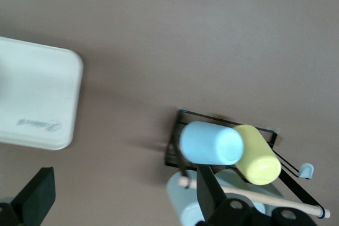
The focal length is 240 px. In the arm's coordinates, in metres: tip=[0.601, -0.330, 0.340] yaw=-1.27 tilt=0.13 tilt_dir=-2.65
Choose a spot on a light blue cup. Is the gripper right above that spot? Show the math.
Light blue cup: pixel (212, 142)
Spot straight below the gripper: (133, 73)
Gap right in the picture ~ 0.121 m
Gap up in the picture ~ -0.080 m
Picture right, in the arm's axes = (cos(yaw), sin(yaw)) = (cos(-1.27), sin(-1.27)) = (0.296, -0.955)
Picture up, in the arm's axes = (-sin(yaw), cos(yaw)) = (0.955, 0.296)
Move = gap right * picture right + gap up * picture up = 0.121 * (0.296, -0.955) + (-0.080) * (0.955, 0.296) = (-0.041, -0.139) m
Target = tip + move = (0.601, -0.330) + (-0.041, -0.139) = (0.560, -0.469) m
Length of the move = sqrt((-0.041)**2 + (-0.139)**2) = 0.145 m
Lined up (within 0.02 m)? 0.145 >= 0.02, so no
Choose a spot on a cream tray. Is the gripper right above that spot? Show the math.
Cream tray: pixel (35, 102)
Spot straight below the gripper: (133, 73)
Gap right in the picture ~ -0.208 m
Gap up in the picture ~ -0.055 m
Picture right, in the arm's axes = (cos(yaw), sin(yaw)) = (cos(-1.27), sin(-1.27)) = (0.296, -0.955)
Picture up, in the arm's axes = (-sin(yaw), cos(yaw)) = (0.955, 0.296)
Move = gap right * picture right + gap up * picture up = -0.208 * (0.296, -0.955) + (-0.055) * (0.955, 0.296) = (-0.114, 0.182) m
Target = tip + move = (0.601, -0.330) + (-0.114, 0.182) = (0.487, -0.148) m
Length of the move = sqrt((-0.114)**2 + 0.182**2) = 0.215 m
Lined up (within 0.02 m)? 0.215 >= 0.02, so no
